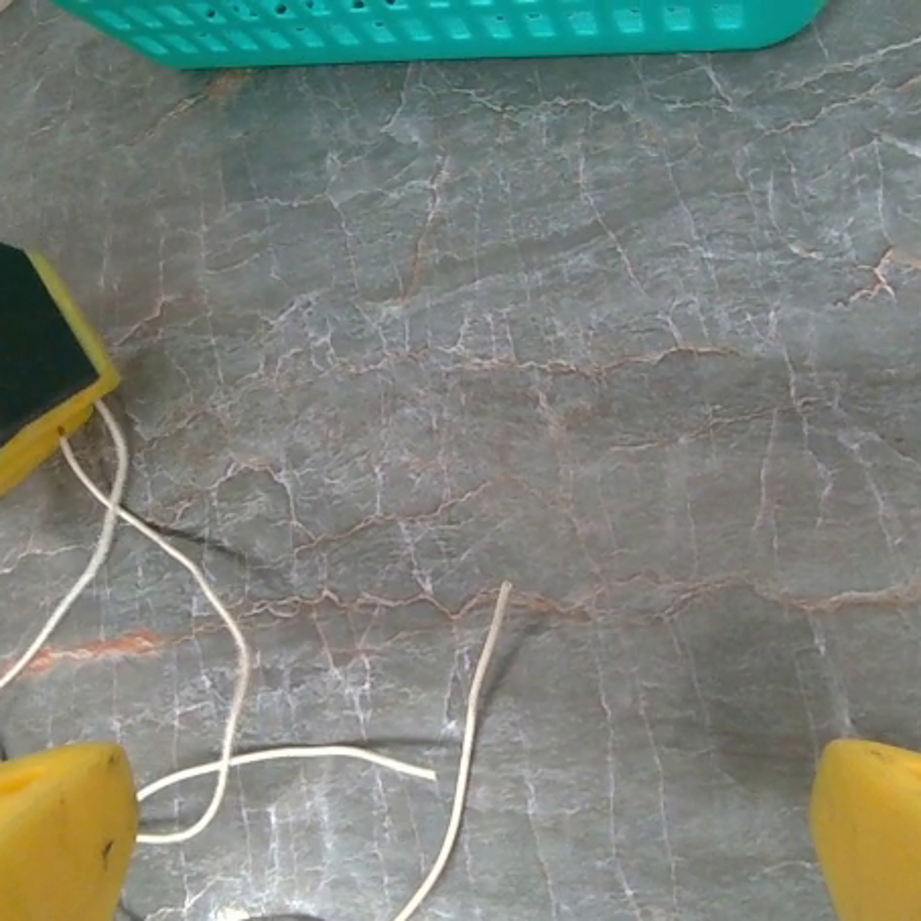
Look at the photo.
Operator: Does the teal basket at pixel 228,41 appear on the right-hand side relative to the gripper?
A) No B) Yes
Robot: A
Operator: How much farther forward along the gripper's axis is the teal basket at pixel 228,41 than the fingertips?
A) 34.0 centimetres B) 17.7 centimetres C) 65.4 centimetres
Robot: B
